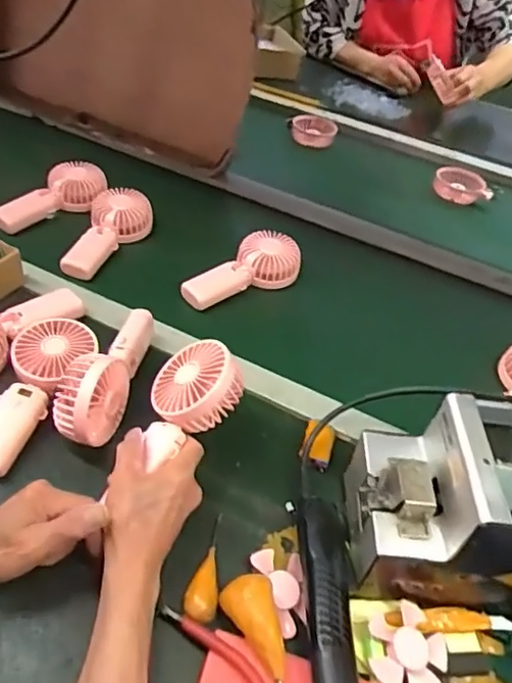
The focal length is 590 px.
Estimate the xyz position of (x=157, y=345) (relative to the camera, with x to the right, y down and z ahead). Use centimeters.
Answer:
(-11.8, 0.5, 69.6)

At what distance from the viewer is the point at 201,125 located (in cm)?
134.6

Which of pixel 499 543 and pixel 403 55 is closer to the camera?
pixel 499 543

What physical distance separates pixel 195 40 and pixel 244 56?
0.320 ft

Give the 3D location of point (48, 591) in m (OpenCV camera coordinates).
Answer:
(-0.172, 0.207, 0.479)

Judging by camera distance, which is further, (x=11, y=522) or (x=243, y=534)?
(x=243, y=534)

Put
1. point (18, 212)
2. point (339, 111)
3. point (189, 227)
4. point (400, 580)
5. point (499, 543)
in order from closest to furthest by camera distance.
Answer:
point (499, 543), point (400, 580), point (18, 212), point (189, 227), point (339, 111)

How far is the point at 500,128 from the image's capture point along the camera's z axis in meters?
1.456

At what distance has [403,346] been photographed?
969 mm

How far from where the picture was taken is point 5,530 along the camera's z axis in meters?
0.441

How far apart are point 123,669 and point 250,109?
1.055 metres

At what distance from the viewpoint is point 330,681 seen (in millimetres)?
421

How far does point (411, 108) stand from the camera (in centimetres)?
129.1

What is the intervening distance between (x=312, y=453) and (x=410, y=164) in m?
0.700

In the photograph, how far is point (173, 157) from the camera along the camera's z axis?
968 mm

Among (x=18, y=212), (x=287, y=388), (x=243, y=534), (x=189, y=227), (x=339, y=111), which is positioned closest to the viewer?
(x=243, y=534)

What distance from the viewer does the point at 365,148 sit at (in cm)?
114.7

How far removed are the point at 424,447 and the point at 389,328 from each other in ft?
1.443

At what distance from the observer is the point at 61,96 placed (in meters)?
1.389

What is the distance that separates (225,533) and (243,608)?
8.9 cm

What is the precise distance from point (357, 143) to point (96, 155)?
0.500 m

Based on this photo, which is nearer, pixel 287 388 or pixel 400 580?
pixel 400 580

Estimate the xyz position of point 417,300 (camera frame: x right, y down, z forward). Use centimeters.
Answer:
(25.5, -6.5, 93.9)
